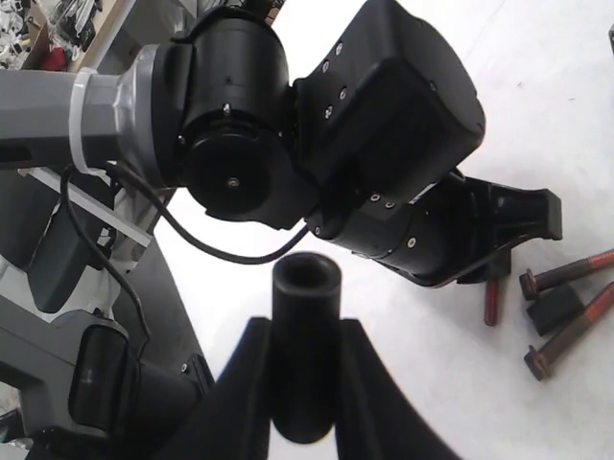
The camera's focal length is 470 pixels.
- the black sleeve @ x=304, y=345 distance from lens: 10 centimeters.
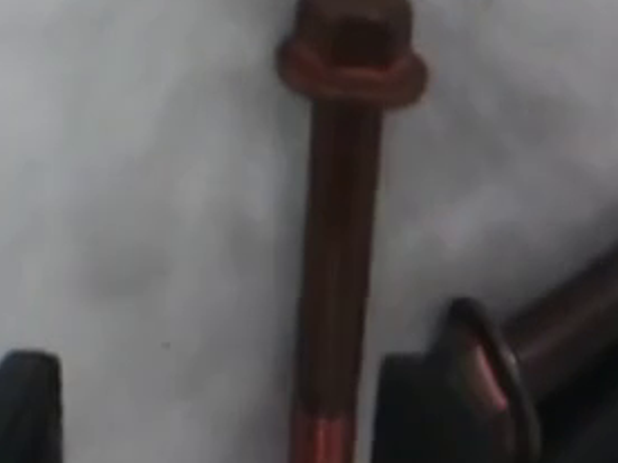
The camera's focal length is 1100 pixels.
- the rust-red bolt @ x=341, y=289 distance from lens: 17 centimeters.
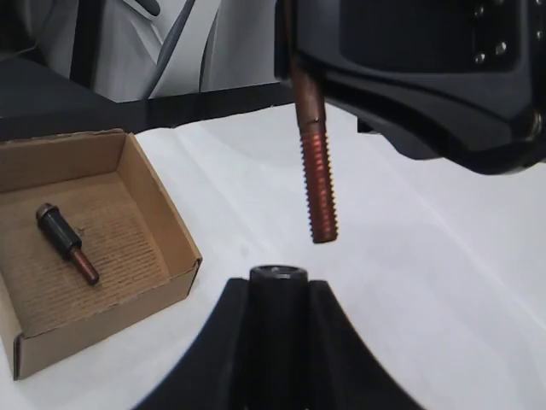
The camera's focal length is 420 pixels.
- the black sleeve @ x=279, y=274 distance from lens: 10 centimeters.
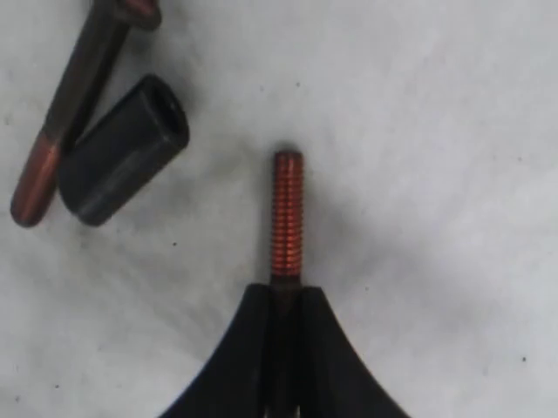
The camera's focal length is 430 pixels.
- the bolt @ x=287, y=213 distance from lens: 11 centimeters.
